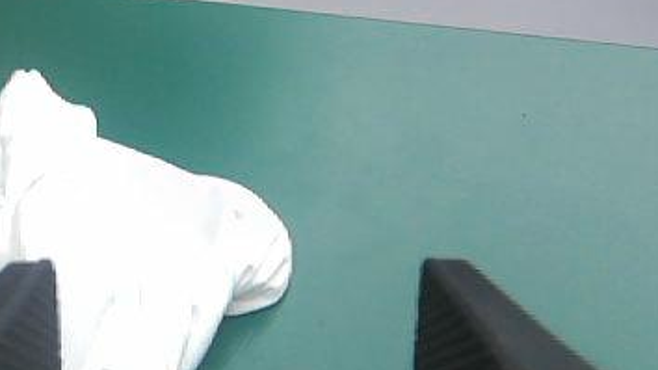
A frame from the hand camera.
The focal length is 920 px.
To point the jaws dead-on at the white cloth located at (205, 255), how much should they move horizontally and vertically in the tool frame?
1.1 centimeters to the left and 17.8 centimeters down
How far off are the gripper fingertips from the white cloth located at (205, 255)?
35.6 centimeters
